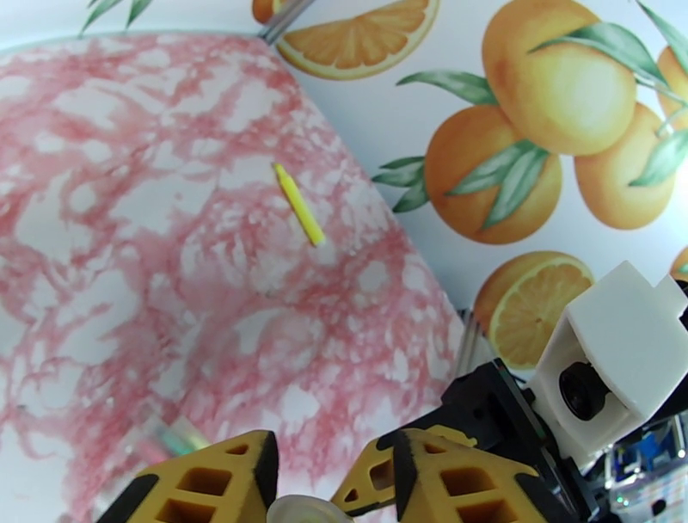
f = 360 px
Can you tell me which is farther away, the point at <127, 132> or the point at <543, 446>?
point at <127, 132>
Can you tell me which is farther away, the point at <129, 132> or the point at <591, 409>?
point at <129, 132>
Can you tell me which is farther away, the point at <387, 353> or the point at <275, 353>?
point at <387, 353>
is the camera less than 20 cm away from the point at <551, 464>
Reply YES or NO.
YES
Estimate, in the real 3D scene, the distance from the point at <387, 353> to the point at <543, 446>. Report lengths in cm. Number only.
35.8
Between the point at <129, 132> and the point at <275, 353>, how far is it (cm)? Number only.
27.1
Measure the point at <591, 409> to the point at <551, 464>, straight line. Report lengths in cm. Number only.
5.5
